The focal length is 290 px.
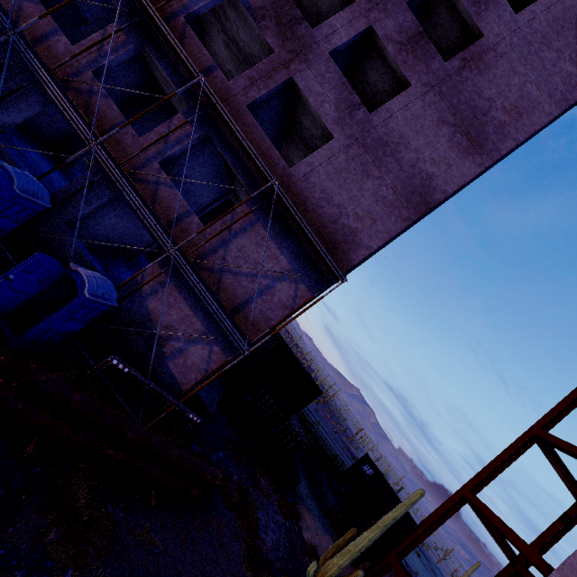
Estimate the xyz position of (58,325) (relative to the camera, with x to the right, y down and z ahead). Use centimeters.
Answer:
(-596, 94, 746)

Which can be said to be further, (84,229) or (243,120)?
(84,229)

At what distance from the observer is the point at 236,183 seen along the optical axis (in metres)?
15.5

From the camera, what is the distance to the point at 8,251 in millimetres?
9336

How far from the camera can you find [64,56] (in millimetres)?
10453

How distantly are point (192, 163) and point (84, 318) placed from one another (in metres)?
8.38

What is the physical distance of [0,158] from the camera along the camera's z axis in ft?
33.4

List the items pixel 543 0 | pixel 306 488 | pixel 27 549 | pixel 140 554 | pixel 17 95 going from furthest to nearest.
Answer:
pixel 306 488 > pixel 543 0 > pixel 17 95 > pixel 140 554 > pixel 27 549

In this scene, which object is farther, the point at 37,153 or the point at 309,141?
the point at 37,153

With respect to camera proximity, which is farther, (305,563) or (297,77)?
(305,563)

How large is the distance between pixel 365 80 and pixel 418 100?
157 inches

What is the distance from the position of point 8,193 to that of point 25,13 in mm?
8130

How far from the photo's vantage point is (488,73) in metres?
12.2

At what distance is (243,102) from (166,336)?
9.38 m

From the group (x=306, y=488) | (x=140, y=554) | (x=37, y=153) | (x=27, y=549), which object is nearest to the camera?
(x=27, y=549)

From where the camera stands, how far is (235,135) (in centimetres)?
1023

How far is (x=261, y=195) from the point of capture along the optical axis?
11102mm

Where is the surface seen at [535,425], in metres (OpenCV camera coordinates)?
(10.69, 5.96, 12.51)

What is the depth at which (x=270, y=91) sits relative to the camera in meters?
11.3

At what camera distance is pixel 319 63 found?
11422 mm

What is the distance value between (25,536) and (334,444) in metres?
83.3

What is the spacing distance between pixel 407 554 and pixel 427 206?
14.1 metres

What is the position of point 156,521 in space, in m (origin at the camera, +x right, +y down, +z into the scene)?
(-3.49, 6.17, 7.63)
